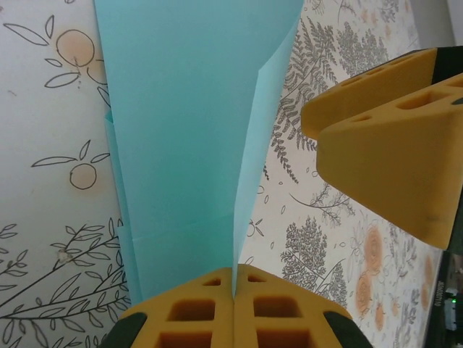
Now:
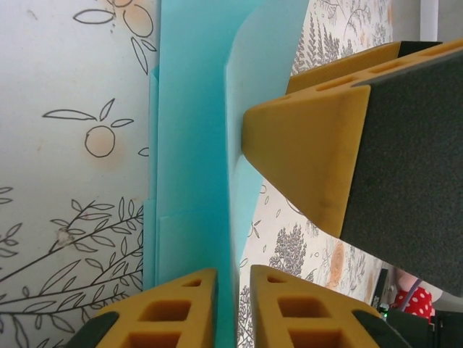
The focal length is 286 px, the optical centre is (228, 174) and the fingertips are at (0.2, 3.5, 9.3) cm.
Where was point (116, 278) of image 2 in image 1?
[115, 285]
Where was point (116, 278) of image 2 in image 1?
[116, 285]
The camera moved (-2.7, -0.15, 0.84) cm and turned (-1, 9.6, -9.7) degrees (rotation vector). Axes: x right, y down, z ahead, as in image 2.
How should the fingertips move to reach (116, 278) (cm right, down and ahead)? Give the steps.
In image 1: (115, 285)
Lens distortion: small
With the camera's turn undone = (115, 285) rotated by (1, -9.6, 9.7) degrees = (37, 263)
Shift in x = 37 − 116 = -79 px
Pixels from centre = 37 − 228 = -191 px
Depth = (focal length × move right − pixels from centre × move ahead) ÷ shift = (286 × (-2.7) − (-191) × 0.84) ÷ (-79) = (-772.2 − (-160.44)) ÷ (-79) = -611.76 ÷ (-79) = 7.7 cm
Right of the camera = (x − centre x) × depth ÷ focal length = (116 − 228) × 7.7 ÷ 286 = -3.0 cm
Down from the camera = (y − centre y) × depth ÷ focal length = (278 − 174) × 7.7 ÷ 286 = 2.8 cm
From the fingertips = (right, down, depth) − fingertips = (-3.0, 2.8, 7.7) − (0.2, 3.5, 9.3) = (-3.2, -0.7, -1.6) cm
Between the fingers? maybe
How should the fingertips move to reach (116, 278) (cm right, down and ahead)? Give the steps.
In image 1: (116, 285)
Lens distortion: small
With the camera's turn undone = (116, 285) rotated by (1, -9.6, 9.7) degrees = (38, 263)
Shift in x = 38 − 116 = -78 px
Pixels from centre = 38 − 228 = -190 px
Depth = (focal length × move right − pixels from centre × move ahead) ÷ shift = (286 × (-2.7) − (-190) × 0.84) ÷ (-78) = (-772.2 − (-159.6)) ÷ (-78) = -612.6 ÷ (-78) = 7.9 cm
Right of the camera = (x − centre x) × depth ÷ focal length = (116 − 228) × 7.9 ÷ 286 = -3.1 cm
Down from the camera = (y − centre y) × depth ÷ focal length = (278 − 174) × 7.9 ÷ 286 = 2.9 cm
From the fingertips = (right, down, depth) − fingertips = (-3.1, 2.9, 7.9) − (0.2, 3.5, 9.3) = (-3.3, -0.6, -1.4) cm
Between the fingers? maybe
